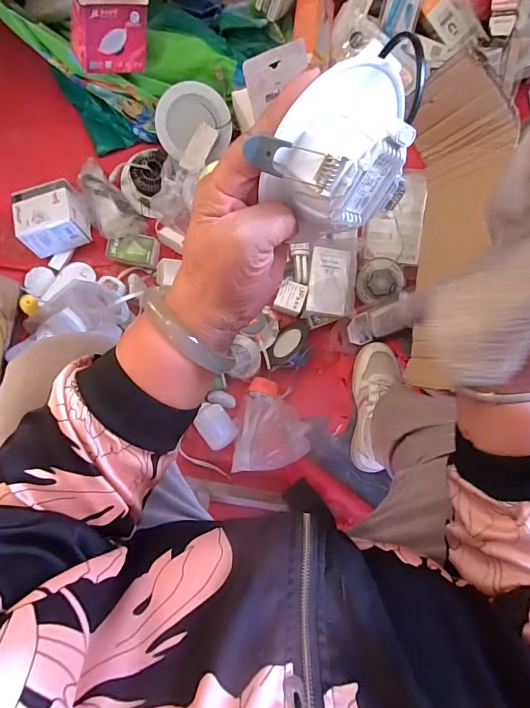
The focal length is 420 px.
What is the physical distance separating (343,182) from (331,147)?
19 millimetres

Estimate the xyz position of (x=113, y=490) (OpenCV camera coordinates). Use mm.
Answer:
(-97, 87, 270)

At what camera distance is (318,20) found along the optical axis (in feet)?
2.452

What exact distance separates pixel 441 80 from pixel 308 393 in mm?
537

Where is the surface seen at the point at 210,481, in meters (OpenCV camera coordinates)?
(-0.099, 0.235, 0.778)

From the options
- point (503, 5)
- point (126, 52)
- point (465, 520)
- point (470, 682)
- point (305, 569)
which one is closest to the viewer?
point (470, 682)

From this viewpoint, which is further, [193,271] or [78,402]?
[78,402]

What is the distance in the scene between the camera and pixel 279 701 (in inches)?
7.35

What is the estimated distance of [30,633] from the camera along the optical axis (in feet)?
0.566

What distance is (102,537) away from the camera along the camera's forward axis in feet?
0.932

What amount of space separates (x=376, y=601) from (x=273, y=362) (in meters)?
0.550

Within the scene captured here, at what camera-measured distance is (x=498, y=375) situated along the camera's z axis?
8.14 inches

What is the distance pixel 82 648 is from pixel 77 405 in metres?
0.129

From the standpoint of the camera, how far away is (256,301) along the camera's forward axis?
26.4cm

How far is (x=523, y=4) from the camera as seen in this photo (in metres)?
0.800

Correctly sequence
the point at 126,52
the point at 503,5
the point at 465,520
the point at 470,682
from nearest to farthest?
the point at 470,682, the point at 465,520, the point at 126,52, the point at 503,5

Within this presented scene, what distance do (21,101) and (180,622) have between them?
0.981m

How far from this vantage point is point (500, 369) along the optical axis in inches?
8.09

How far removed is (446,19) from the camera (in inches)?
31.51

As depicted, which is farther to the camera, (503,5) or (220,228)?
(503,5)

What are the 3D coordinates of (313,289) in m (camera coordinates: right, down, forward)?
(0.087, -0.116, 0.736)

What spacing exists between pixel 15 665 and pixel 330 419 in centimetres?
68.9
